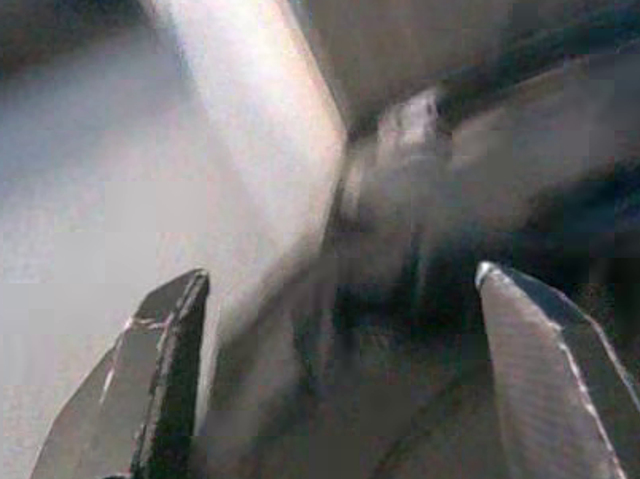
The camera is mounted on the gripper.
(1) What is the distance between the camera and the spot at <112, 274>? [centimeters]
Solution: It's roughly 47.6cm from the lens.
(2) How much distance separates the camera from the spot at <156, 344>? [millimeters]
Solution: Estimated at 82mm.
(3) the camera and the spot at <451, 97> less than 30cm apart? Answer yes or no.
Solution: no
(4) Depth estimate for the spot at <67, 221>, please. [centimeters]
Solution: It's 45.2cm away.
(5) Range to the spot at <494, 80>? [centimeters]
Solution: The depth is 48.2cm.
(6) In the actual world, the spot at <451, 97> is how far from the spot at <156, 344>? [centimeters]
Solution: 44.4cm
